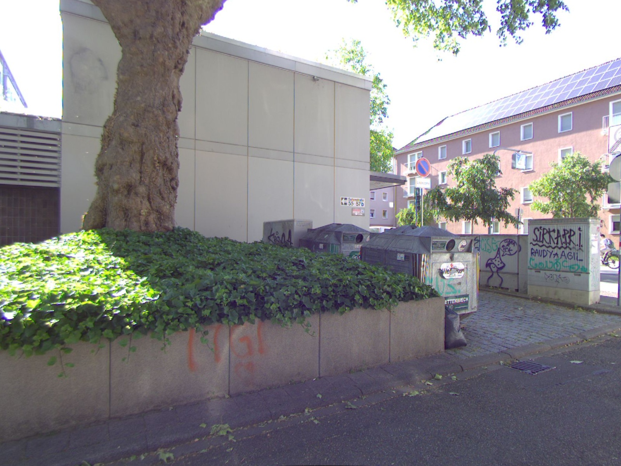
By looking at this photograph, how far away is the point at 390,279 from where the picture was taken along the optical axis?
4.85 m

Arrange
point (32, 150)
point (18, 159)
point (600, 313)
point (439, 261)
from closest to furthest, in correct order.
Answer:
point (439, 261)
point (600, 313)
point (32, 150)
point (18, 159)

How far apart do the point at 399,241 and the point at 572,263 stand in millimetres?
5192

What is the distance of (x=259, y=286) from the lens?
3.96m

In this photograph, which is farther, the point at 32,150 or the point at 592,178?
the point at 592,178

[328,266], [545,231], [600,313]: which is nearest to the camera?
[328,266]

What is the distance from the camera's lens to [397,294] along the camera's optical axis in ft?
15.7

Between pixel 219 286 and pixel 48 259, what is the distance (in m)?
2.00

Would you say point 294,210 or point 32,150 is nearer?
point 32,150

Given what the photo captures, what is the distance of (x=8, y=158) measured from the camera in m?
9.69

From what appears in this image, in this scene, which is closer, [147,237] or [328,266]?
[328,266]

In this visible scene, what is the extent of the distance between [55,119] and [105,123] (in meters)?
4.76

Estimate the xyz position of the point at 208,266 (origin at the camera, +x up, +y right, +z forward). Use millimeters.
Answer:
(-420, -1304, 4974)

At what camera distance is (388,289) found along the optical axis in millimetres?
4695

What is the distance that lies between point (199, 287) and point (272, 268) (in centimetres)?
118

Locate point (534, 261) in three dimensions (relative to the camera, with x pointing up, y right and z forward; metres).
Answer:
(-0.68, 5.53, 9.20)

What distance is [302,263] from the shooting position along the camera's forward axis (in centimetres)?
510

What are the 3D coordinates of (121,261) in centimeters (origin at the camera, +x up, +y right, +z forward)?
(-31, -216, 447)

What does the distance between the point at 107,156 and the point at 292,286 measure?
14.1 ft

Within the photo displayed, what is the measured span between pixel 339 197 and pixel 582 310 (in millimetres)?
8459

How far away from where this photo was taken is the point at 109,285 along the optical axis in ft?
11.8

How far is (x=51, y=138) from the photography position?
33.0 feet

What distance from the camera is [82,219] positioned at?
257 inches
